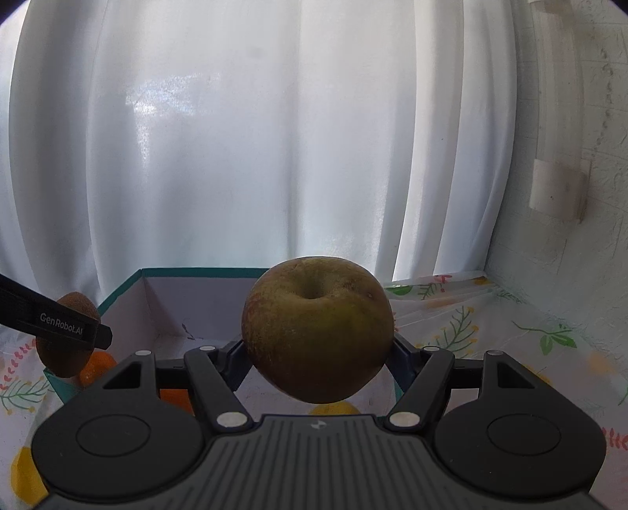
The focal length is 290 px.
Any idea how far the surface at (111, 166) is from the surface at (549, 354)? 68.2 cm
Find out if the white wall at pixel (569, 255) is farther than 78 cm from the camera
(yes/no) No
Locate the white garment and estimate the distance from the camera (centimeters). Not in this picture
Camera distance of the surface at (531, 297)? 44.9 cm
